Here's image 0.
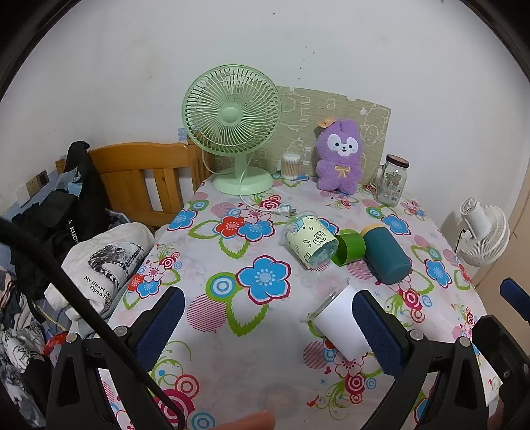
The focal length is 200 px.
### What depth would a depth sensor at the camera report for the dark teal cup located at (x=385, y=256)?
29.5 cm.

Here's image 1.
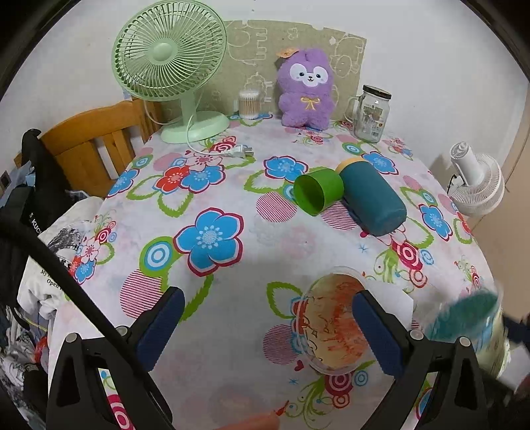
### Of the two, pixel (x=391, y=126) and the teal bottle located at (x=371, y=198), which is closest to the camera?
The teal bottle located at (x=371, y=198) is closer.

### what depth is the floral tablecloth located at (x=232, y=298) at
Somewhere near 19.2 cm.

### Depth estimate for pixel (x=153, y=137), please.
Close to 42.2 cm.

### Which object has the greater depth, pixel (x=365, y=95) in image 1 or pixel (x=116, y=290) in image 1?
That would be pixel (x=365, y=95) in image 1.

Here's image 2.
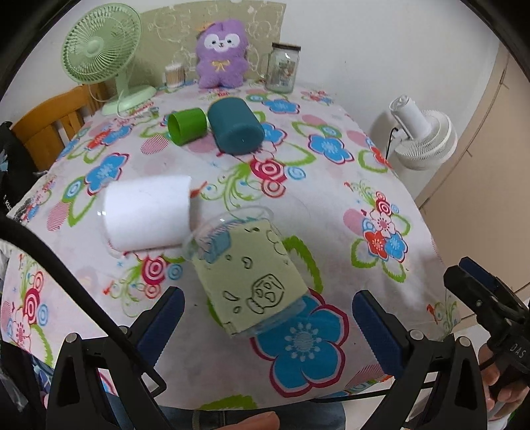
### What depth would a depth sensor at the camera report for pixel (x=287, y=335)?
15.5 cm from the camera.

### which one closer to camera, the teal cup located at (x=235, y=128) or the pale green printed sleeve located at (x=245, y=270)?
The closer one is the pale green printed sleeve.

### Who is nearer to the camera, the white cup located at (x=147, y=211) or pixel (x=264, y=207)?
It's the white cup located at (x=147, y=211).

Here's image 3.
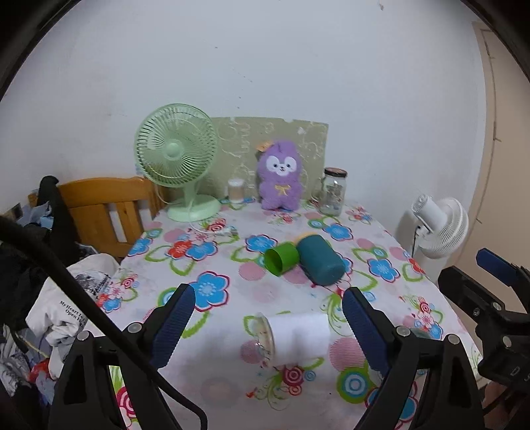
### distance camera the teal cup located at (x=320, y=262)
35.1 cm from the camera.

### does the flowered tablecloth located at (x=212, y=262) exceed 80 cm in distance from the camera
No.

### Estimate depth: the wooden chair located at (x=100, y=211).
Approximately 64.6 cm.

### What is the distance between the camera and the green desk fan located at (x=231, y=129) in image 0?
Looks like 38.9 cm.

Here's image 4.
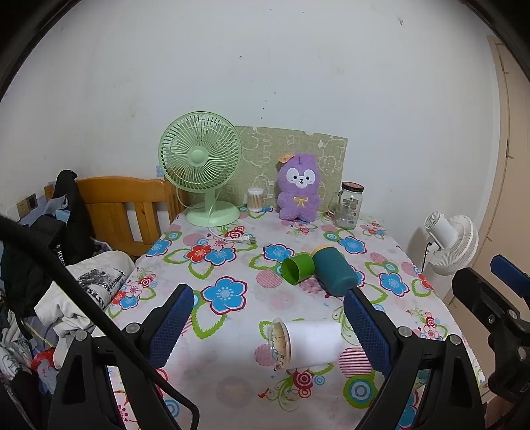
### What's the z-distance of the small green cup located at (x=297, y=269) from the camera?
About 40.7 cm.

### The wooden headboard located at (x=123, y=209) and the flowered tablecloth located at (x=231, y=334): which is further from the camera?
The wooden headboard, by depth.

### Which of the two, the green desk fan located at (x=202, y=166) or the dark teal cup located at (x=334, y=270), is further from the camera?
the green desk fan

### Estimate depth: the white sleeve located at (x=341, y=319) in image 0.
It's 20.0 cm away.

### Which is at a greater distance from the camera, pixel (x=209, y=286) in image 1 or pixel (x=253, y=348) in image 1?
That would be pixel (x=209, y=286) in image 1.

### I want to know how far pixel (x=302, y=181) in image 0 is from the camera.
Depth: 61.5 cm.

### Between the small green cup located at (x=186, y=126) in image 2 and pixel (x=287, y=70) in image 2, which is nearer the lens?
The small green cup located at (x=186, y=126) in image 2, by the look of it.

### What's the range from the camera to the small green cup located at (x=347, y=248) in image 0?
31.0 cm, roughly.

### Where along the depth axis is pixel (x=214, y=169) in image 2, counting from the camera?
25.1 cm from the camera.

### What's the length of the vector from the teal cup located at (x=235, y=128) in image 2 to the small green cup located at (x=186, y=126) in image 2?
About 8.2 cm apart.

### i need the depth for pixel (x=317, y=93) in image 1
Pixel (x=317, y=93) in image 1 sits about 38.4 cm away.

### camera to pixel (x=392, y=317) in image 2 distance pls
Somewhere near 7.7 cm.

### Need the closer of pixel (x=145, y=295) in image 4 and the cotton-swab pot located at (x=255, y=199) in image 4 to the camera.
Closer: pixel (x=145, y=295) in image 4

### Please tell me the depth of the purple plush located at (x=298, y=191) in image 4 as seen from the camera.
It's about 62.2 cm away.

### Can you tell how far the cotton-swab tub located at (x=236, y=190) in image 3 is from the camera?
Depth: 66.2 cm.

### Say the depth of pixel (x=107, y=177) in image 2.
It's 23.0 cm away.

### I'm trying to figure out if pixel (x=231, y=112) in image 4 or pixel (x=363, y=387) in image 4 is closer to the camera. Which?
I'd say pixel (x=363, y=387) in image 4.

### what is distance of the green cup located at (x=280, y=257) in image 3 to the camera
It's 36.3 cm away.

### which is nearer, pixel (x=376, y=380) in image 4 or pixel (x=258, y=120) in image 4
I'd say pixel (x=376, y=380) in image 4.

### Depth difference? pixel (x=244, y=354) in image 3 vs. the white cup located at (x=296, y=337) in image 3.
Around 3.3 cm deeper.

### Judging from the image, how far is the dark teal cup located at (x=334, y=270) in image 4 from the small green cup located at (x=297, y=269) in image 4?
It's about 7.9 cm.

